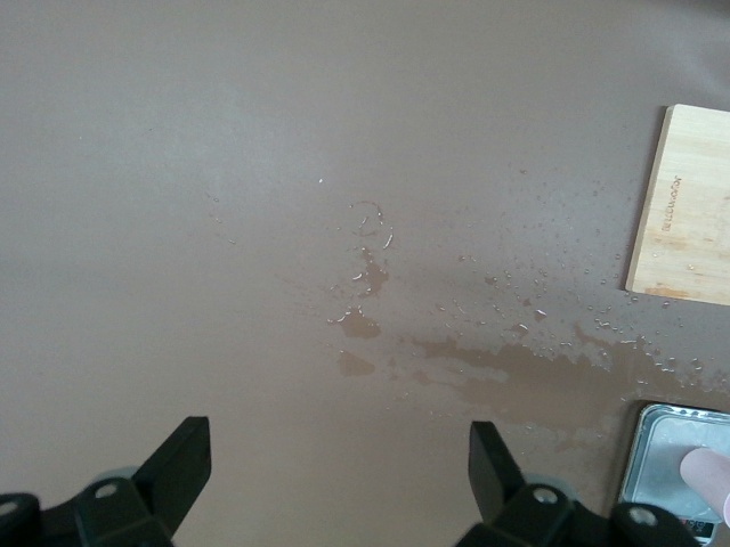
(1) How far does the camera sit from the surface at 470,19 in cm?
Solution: 53.6
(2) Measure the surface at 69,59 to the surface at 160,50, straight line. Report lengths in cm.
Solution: 11.0
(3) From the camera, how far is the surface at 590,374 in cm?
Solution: 60.7
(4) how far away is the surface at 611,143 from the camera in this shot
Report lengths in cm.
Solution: 56.2
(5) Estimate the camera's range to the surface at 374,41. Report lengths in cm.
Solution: 53.7
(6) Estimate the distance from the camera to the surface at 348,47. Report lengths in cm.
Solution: 53.7
